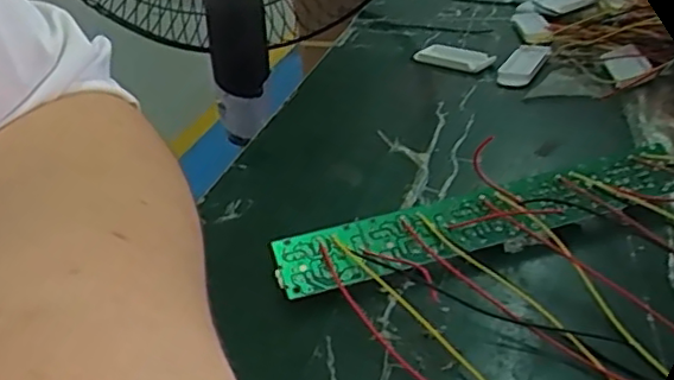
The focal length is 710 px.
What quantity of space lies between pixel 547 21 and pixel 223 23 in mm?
323

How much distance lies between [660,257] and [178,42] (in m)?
0.500

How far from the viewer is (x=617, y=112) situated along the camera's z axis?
1.260 ft

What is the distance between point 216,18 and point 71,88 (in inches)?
17.30

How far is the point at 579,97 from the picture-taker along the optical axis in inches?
16.12

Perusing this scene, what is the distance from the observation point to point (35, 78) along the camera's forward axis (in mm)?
261

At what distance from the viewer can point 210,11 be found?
2.270ft

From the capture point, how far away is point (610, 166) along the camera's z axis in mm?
310

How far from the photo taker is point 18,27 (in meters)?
0.254

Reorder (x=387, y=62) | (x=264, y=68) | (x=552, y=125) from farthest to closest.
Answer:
(x=264, y=68), (x=387, y=62), (x=552, y=125)

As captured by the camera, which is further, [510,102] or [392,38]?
[392,38]

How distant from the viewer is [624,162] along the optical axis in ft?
1.014

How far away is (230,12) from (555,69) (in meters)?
0.354

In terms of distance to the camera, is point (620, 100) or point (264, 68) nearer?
point (620, 100)

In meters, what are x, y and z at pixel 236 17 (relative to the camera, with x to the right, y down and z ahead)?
(-0.098, -0.169, 0.695)

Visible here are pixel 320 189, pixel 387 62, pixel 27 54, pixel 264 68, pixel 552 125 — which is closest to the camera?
pixel 27 54

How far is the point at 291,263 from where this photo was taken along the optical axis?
270mm

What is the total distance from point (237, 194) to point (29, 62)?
0.122 metres

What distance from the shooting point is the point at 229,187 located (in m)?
0.357

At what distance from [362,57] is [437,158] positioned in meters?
0.196

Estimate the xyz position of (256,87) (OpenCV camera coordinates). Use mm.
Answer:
(-87, -112, 774)

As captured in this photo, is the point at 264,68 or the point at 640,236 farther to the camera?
the point at 264,68

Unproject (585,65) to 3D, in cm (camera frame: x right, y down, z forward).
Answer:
(16.0, -8.0, 45.5)
